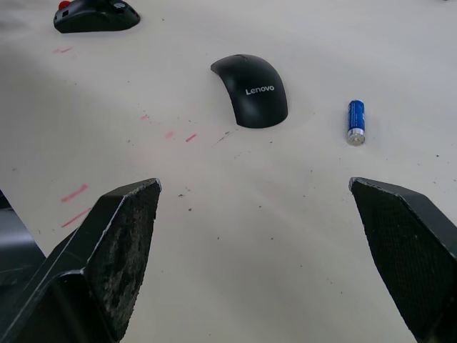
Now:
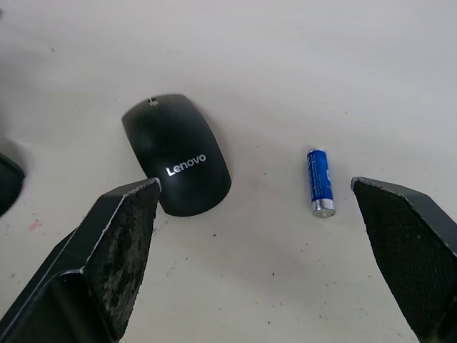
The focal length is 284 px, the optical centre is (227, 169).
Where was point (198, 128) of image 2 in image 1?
[270, 72]
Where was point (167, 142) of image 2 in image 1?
[247, 76]
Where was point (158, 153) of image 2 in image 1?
[240, 81]
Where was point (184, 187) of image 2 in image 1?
[255, 105]
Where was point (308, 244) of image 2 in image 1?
[340, 157]
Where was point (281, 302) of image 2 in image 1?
[315, 182]
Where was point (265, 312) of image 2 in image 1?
[301, 186]
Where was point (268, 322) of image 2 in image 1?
[303, 192]
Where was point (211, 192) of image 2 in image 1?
[273, 113]
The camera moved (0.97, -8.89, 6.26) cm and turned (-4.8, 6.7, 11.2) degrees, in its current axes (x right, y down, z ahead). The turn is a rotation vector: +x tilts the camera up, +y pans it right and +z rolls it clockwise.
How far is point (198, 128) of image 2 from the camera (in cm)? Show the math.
Match in image 1: (270, 72)
Lens distortion: small
Corrected for the turn = (270, 72) rotated by (4.8, -6.7, -11.2) degrees = (215, 42)
Shift in y = 42 - 128 = -86 px
Pixels from centre = 42 - 169 = -127 px
Depth = (focal length · move down - pixels from centre · move ahead) / shift = (284 · (-8.89) - (-127) · 6.26) / (-86) = (-2524.76 - (-795.02)) / (-86) = -1729.74 / (-86) = 20.1 cm
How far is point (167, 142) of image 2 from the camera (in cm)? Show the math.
Match in image 1: (247, 76)
Lens distortion: small
Corrected for the turn = (247, 76) rotated by (4.8, -6.7, -11.2) degrees = (193, 50)
Shift in y = 50 - 142 = -92 px
Pixels from centre = 50 - 169 = -119 px
Depth = (focal length · move down - pixels from centre · move ahead) / shift = (284 · (-8.89) - (-119) · 6.26) / (-92) = (-2524.76 - (-744.94)) / (-92) = -1779.82 / (-92) = 19.3 cm
